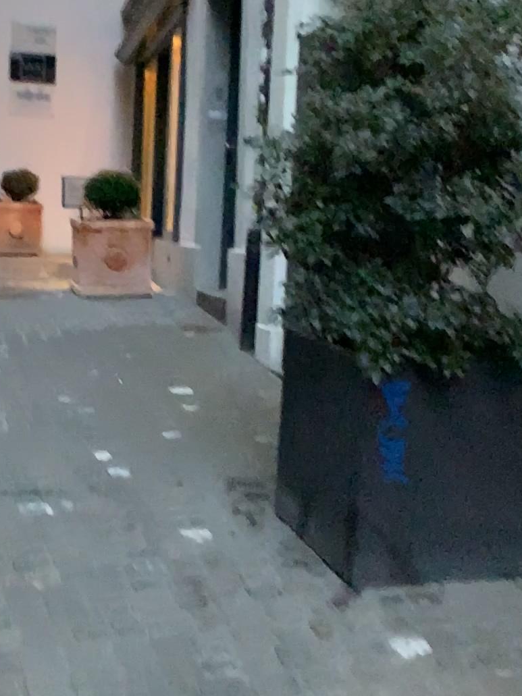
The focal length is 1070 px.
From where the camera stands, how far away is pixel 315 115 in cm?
289

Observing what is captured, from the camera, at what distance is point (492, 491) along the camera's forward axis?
9.78ft

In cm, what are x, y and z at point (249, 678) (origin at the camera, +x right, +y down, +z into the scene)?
(-3, 71, 236)

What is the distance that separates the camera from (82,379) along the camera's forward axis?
188 inches

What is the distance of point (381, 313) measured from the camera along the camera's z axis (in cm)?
279

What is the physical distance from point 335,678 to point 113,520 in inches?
41.5

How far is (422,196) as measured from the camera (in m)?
2.77

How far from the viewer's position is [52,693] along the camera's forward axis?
7.35 ft

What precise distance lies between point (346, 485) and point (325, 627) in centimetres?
44

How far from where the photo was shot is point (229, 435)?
165 inches

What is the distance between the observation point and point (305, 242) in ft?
9.72

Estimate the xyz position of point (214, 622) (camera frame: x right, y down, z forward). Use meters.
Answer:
(-0.11, 0.66, 2.61)

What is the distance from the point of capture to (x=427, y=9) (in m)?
2.70

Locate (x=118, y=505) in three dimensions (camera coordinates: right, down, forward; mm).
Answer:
(-447, 494, 3351)
